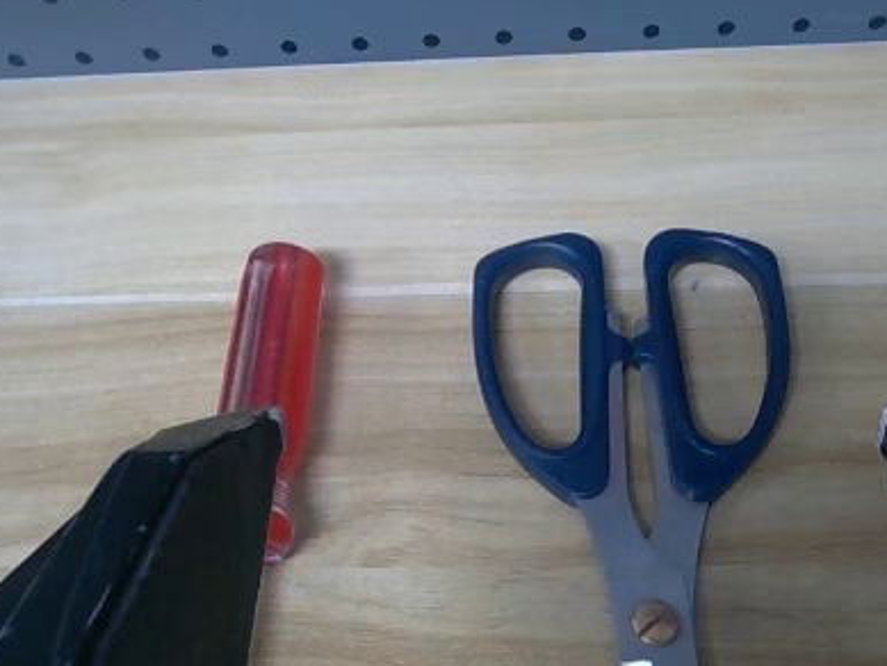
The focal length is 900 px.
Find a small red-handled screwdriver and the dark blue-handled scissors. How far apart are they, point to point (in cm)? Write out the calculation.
Small red-handled screwdriver: at (279, 345), depth ≈ 22.4 cm
Dark blue-handled scissors: at (682, 443), depth ≈ 21.1 cm
Offset in the image plane ≈ 10.1 cm
Depth offset = 22.4 - 21.1 = 1.3 cm
Straight-line distance = sqrt(offset in the image plane^2 + depth offset^2) = sqrt(10.1^2 + 1.3^2) = 10.2 cm
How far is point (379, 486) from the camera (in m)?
0.22
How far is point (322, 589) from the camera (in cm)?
20.9
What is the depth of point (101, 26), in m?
0.29
